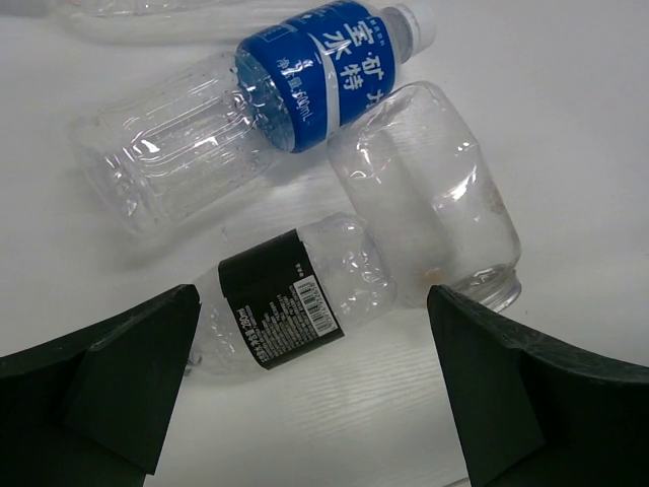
(1) Estimate depth: the black-labelled bottle near x=279, y=299. Roughly is fine. Reply in plain English.
Solution: I'd say 178 mm.
(2) So how far away from us is point x=62, y=309 in this picture? Roughly is fine. Reply in plain English.
Solution: 211 mm from the camera.
(3) How distant is the black-labelled bottle near x=279, y=299 from point x=465, y=343? Roughly is fine. Reply in plain English.
Solution: The distance is about 90 mm.
(4) In this picture, how far from the camera is point x=73, y=190? Roughly is fine. Reply in plain English.
Solution: The depth is 217 mm.
(5) In this picture, how far from the camera is point x=178, y=202? Roughly is fine. Reply in plain English.
Solution: Around 225 mm.
(6) What's the camera depth reading for point x=341, y=27? Roughly is fine. Reply in plain English.
Solution: Maybe 195 mm.
(7) please estimate depth for point x=177, y=289
Roughly is fine. Reply in plain English.
Solution: Approximately 136 mm.
